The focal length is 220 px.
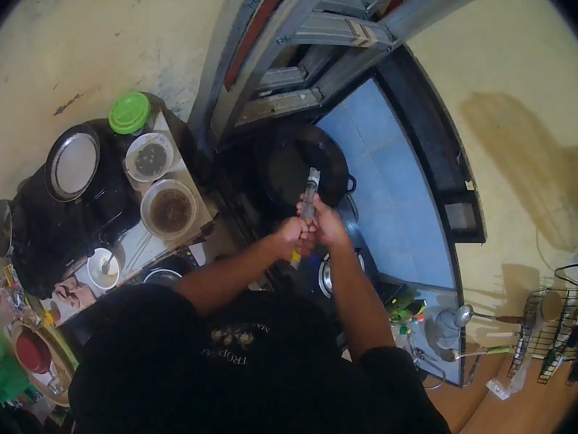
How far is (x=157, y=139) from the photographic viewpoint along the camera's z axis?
0.551 metres

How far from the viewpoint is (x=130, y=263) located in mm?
537

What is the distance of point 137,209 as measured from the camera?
0.540m

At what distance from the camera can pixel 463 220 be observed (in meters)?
0.548

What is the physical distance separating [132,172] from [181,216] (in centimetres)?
20.6

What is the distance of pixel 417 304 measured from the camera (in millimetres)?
701

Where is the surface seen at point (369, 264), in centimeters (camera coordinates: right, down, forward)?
(36.5, 21.5, 95.4)

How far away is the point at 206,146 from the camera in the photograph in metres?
0.804

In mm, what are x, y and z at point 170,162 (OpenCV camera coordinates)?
(-345, -159, 570)

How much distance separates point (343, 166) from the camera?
2.397 feet

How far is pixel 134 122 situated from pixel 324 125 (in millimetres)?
648

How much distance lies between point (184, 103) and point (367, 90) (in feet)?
2.208

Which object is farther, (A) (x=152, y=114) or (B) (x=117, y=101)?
(A) (x=152, y=114)

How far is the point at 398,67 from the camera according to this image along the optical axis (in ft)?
1.536

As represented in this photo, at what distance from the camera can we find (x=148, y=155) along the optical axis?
0.544m

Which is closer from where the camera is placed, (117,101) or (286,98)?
(117,101)

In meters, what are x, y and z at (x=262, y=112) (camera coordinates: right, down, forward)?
(-0.081, -0.328, 0.643)

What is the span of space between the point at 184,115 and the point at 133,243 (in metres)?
0.570

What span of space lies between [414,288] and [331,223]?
1.938 ft

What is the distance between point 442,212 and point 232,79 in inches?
25.92
